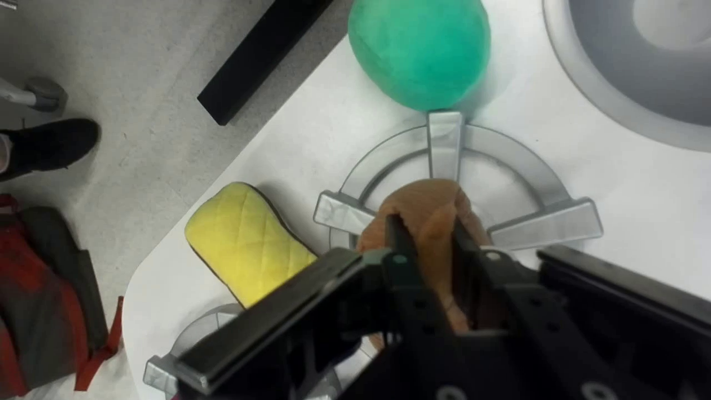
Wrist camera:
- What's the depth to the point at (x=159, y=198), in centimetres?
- 85.4 cm
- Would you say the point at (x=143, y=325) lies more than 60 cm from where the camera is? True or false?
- false
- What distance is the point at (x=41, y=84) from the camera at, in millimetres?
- 910 mm
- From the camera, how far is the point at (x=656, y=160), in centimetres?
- 19.7 cm
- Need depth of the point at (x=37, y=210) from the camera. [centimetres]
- 94.7 cm
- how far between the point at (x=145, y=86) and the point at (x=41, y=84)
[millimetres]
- 278 mm
